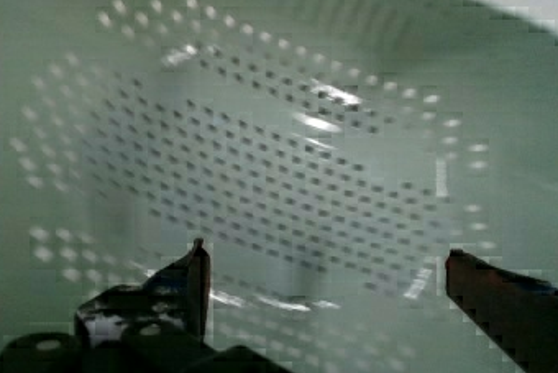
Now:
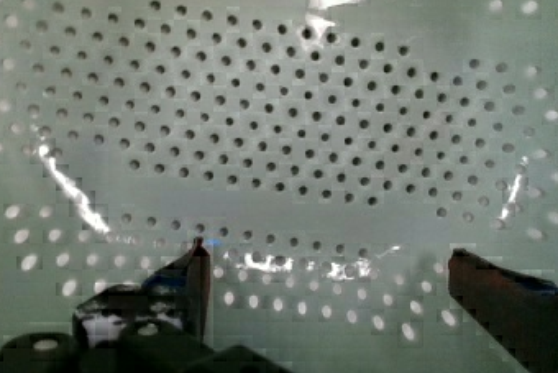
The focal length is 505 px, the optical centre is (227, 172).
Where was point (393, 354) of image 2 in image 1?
out of view
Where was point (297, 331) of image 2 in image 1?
out of view
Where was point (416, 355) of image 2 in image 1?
out of view
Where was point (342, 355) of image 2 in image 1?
out of view
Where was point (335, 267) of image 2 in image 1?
out of view
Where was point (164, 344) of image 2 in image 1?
on the gripper
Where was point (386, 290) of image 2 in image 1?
out of view
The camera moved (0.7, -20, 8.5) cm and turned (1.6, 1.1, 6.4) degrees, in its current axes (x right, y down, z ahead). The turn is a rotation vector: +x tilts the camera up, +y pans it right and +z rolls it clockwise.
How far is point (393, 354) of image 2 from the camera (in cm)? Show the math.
In image 1: out of view, so can't triangulate
Depth ≈ 18.7 cm
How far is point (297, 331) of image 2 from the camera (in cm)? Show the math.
In image 1: out of view, so can't triangulate
Depth ≈ 18.7 cm
